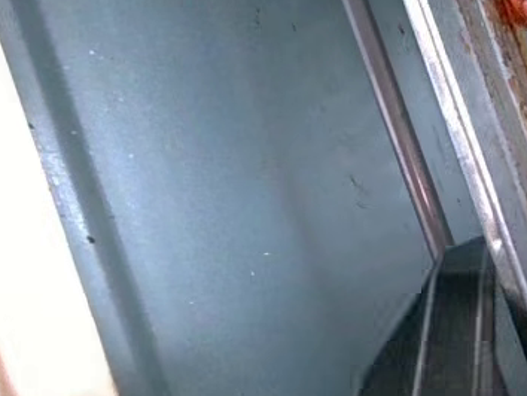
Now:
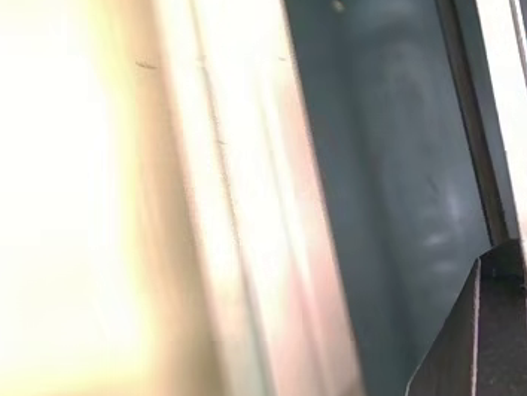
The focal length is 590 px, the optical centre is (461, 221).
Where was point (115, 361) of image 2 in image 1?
out of view
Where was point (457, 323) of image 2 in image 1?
on the gripper
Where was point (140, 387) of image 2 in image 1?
out of view
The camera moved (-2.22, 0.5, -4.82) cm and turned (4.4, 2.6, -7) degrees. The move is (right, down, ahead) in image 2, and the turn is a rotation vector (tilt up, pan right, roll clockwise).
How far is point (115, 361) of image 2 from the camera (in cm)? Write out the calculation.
Same point in image 1: out of view, so can't triangulate
Depth by eye ≈ 11.9 cm
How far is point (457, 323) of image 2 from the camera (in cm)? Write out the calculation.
Same point in image 1: it moves with the camera, so can't triangulate
Depth by eye ≈ 7.2 cm
